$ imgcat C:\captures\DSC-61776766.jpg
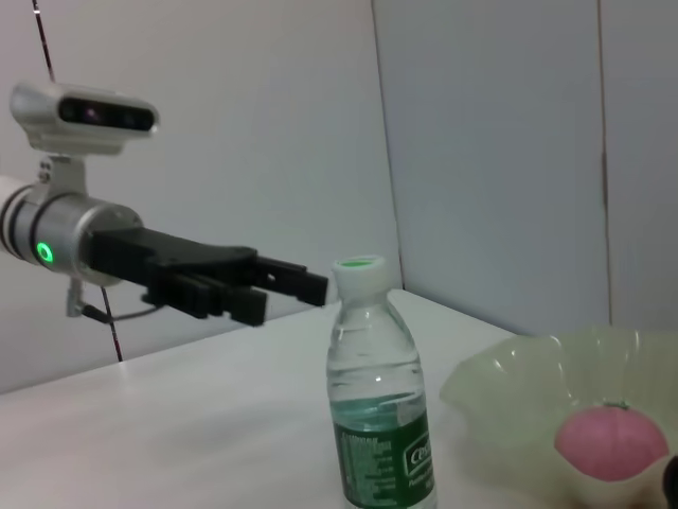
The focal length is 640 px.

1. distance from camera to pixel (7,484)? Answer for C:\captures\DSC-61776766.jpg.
53.9 cm
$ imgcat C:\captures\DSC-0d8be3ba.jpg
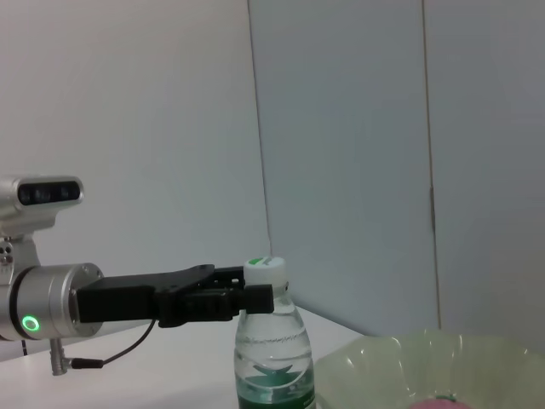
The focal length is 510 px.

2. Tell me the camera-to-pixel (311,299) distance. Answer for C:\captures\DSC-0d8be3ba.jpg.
81.2 cm
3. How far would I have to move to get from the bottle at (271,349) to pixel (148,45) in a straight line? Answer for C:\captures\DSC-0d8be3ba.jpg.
57.2 cm
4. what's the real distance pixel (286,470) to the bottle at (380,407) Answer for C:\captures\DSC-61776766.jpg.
15.9 cm
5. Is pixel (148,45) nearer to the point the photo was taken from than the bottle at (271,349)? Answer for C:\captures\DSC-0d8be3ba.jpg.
Nope
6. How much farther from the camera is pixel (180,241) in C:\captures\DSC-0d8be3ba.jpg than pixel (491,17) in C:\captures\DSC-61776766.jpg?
19.4 cm
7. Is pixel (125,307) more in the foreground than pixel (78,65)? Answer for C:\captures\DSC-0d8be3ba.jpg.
Yep
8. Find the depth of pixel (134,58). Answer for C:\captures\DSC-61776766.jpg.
74.1 cm
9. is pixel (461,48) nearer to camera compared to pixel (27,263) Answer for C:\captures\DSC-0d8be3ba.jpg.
Nope
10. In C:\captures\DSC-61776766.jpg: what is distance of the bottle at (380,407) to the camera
38.2 cm
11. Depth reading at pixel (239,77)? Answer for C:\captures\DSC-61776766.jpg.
79.7 cm
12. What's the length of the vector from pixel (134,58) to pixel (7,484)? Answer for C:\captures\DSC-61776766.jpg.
46.4 cm
